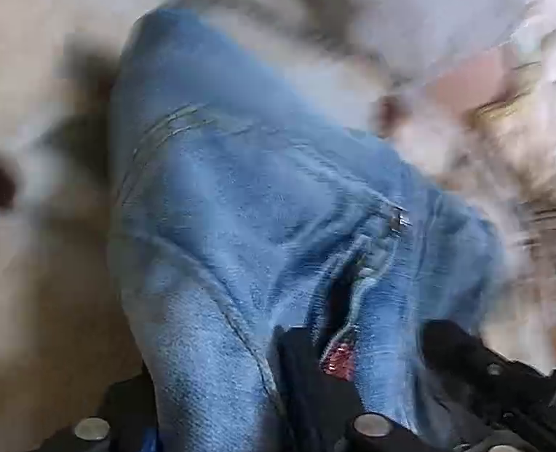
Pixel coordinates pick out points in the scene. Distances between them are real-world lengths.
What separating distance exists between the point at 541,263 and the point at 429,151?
343 millimetres

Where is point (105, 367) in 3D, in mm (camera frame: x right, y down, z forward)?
(-56, 47, 135)

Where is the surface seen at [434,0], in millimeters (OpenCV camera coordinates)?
(170, -233, 406)

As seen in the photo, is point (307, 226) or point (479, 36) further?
point (479, 36)

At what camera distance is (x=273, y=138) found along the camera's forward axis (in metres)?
0.146

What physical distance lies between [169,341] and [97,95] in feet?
0.458

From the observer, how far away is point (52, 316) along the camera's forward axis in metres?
0.129

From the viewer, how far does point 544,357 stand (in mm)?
431

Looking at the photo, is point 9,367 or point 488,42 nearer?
point 9,367

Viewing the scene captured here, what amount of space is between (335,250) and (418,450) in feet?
0.254

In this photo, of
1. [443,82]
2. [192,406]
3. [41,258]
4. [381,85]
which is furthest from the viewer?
[443,82]

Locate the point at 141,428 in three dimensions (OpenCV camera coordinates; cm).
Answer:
(-2.7, 4.1, 8.0)

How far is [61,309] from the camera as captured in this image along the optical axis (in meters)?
0.133

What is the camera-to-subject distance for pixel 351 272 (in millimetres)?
144

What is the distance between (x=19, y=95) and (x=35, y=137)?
0.87 inches

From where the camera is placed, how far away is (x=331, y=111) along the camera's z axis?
356 mm

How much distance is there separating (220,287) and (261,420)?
3.3 cm

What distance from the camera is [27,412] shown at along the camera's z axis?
10.9 cm

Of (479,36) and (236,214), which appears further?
(479,36)

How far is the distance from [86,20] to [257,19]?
17.9 centimetres

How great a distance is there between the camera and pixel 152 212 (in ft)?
0.377

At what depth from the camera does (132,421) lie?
0.268 ft

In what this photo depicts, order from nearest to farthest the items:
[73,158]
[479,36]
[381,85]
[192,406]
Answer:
[192,406]
[73,158]
[381,85]
[479,36]
